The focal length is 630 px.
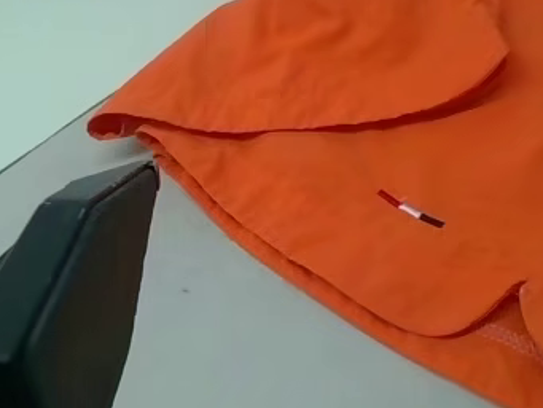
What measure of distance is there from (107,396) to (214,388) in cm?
19.0

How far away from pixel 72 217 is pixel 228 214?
0.24 metres

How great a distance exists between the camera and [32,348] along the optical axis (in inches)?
2.50

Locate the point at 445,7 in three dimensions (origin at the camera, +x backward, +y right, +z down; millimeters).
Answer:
(-346, 99, -112)

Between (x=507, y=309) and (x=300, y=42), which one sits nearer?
(x=507, y=309)

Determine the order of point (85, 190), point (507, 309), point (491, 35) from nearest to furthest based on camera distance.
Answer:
1. point (85, 190)
2. point (507, 309)
3. point (491, 35)

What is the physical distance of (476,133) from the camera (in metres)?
0.30

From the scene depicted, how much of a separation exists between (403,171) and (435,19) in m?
0.11

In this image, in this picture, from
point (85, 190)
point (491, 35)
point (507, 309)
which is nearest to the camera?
point (85, 190)

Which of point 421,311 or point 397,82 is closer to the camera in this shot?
point 421,311

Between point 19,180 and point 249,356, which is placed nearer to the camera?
point 249,356

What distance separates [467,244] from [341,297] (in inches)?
2.22

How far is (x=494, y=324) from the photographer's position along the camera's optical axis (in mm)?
236

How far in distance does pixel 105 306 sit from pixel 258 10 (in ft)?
1.04

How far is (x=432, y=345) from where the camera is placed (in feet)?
0.79

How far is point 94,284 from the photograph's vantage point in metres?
0.08

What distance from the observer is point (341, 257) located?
0.898ft

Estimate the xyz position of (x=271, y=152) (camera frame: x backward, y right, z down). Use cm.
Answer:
(-32.8, 0.0, -2.7)

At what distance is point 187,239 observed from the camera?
324mm

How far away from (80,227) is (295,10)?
0.31 metres

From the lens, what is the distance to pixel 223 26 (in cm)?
37.2

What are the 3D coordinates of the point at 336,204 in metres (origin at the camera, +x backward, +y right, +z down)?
(-0.293, 0.030, 0.000)

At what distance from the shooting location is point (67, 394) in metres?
0.07
